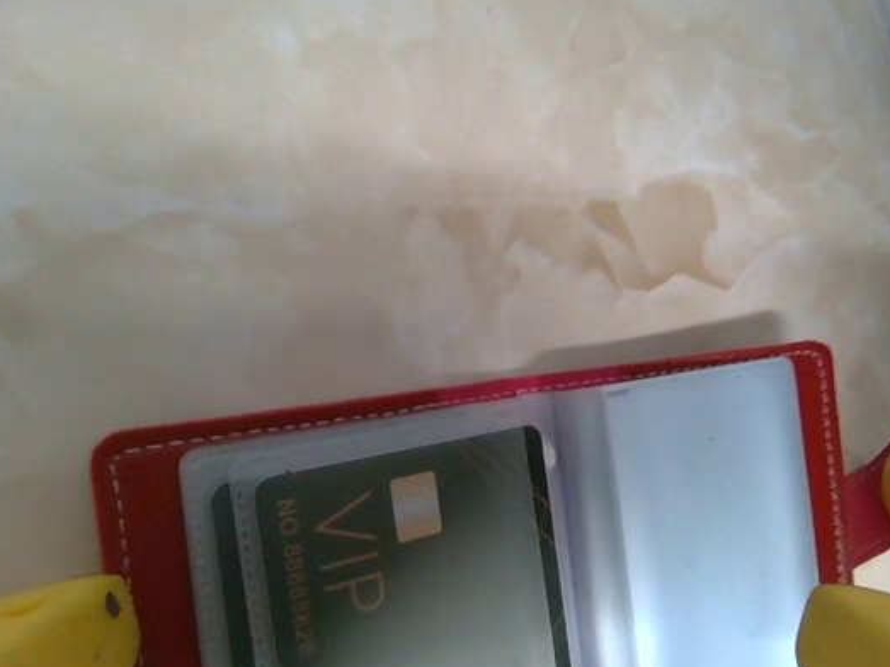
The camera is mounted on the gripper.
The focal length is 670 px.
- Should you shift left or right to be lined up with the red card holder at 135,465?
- Left, that's it.
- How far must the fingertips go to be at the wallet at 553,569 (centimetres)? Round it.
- 4 centimetres.
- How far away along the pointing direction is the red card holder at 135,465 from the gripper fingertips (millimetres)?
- About 16 millimetres along the axis.
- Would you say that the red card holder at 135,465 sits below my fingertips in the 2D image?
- No.
